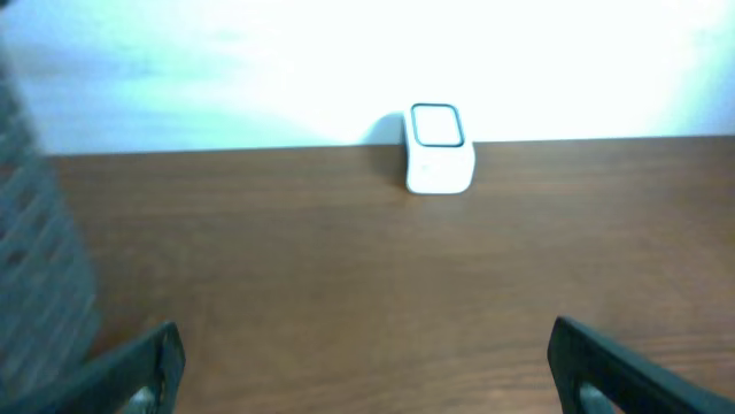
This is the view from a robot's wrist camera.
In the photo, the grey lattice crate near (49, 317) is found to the left of the gripper.
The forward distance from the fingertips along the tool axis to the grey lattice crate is 13.8 cm.
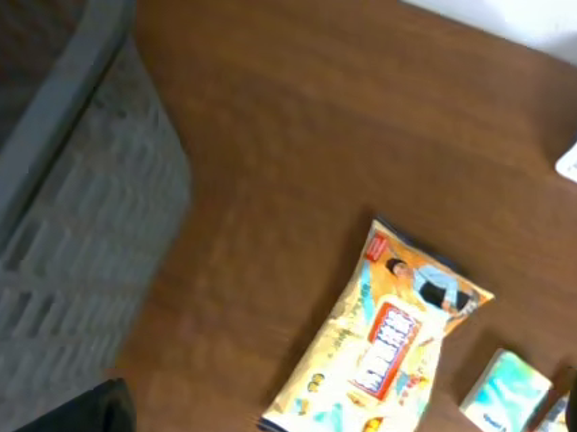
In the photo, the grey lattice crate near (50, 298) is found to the left of the gripper.
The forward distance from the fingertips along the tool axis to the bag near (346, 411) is 22.1 cm.
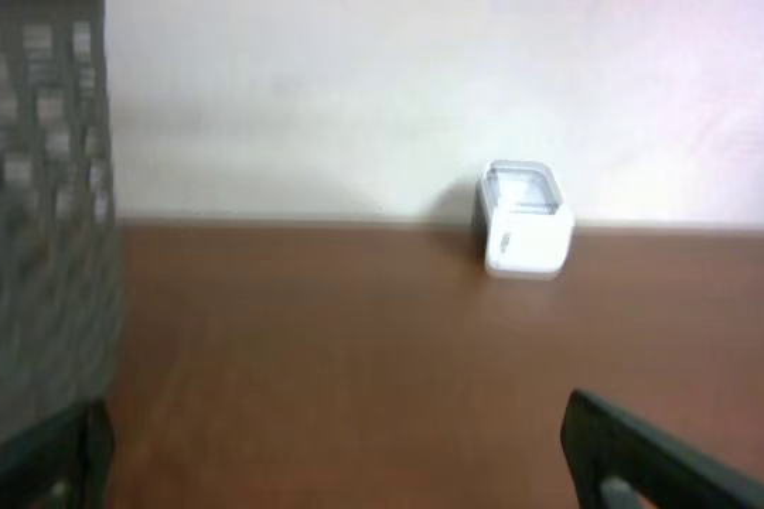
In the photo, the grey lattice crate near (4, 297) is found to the left of the gripper.
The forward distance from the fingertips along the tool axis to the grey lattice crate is 10.1 cm.
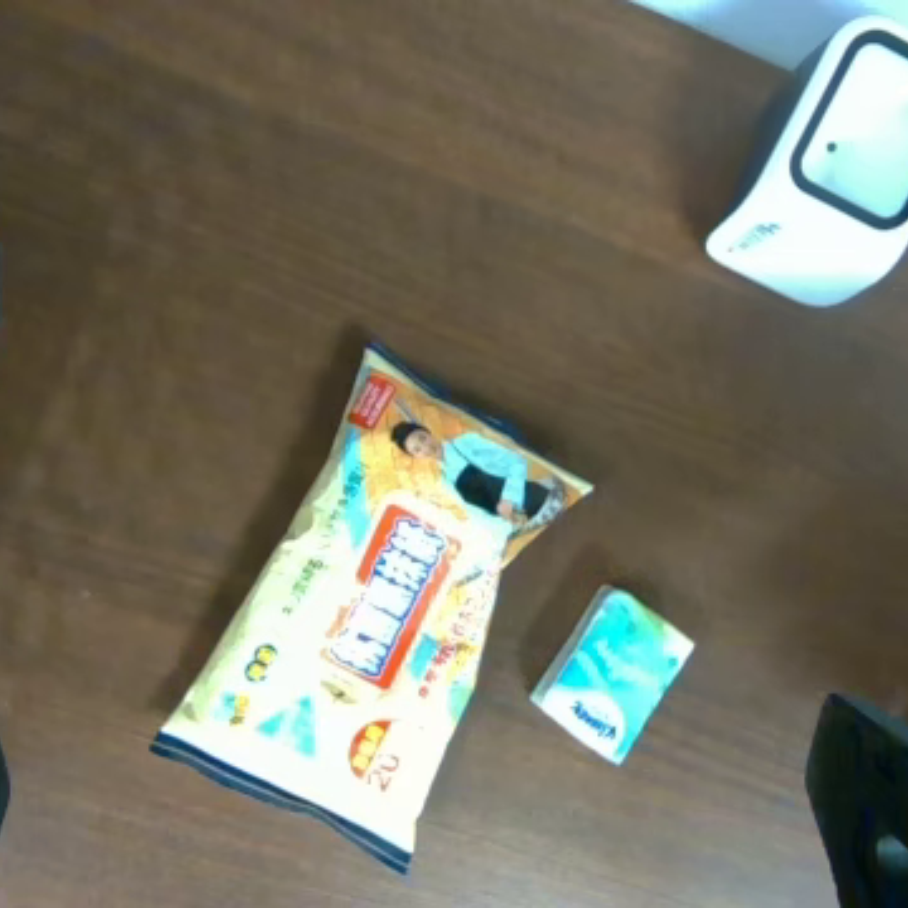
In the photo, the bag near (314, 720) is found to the left of the gripper.
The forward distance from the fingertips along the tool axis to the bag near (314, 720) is 22.7 cm.
